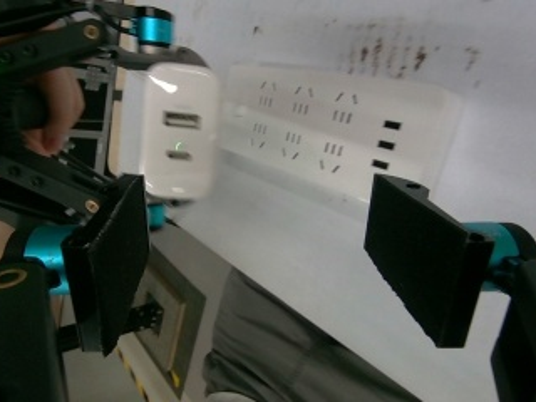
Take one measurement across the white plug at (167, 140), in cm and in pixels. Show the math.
Actual size ≈ 4.9 cm
Edges: (164, 198), (173, 65)
Apparent size = √((173 - 164)² + (198 - 65)²) = 133 px
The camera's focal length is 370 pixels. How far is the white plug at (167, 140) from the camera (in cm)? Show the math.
Depth = focal length · actual size / apparent size = 370 · 4.9 / 133 = 13.6 cm
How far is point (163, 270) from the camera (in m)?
1.892
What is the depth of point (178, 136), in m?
0.132
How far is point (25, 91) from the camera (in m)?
0.194
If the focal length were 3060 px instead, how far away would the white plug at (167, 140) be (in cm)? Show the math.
Depth = focal length · actual size / apparent size = 3060 · 4.9 / 133 = 112.7 cm
